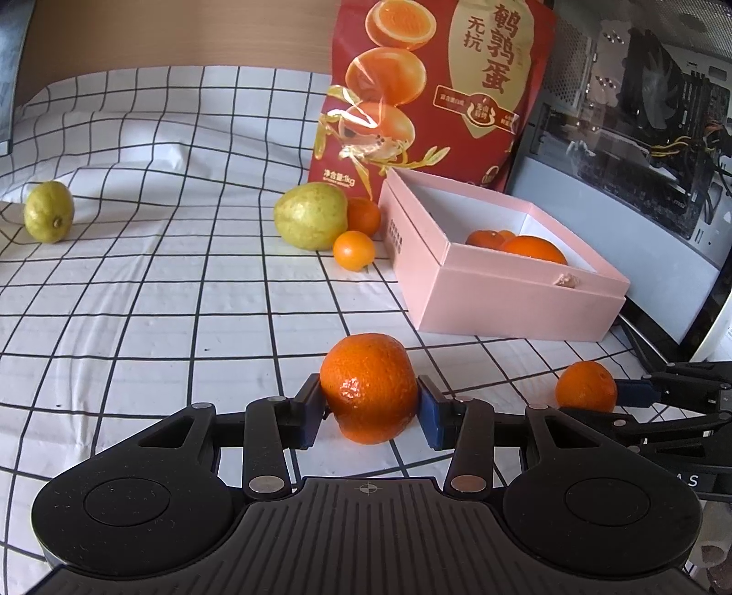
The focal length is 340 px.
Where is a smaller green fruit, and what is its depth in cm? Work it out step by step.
Pixel: (311, 213)
Edge pixels: (273, 216), (347, 216)
Span in the image = 347 - 273 = 74 px
Actual span ≈ 6.2 cm
Depth = focal length * actual span / span in the image = 340 * 6.2 / 74 = 28.5 cm
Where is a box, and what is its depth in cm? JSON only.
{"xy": [456, 288], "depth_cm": 21.3}
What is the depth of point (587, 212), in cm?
32.6
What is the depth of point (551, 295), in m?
0.228
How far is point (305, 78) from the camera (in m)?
0.366
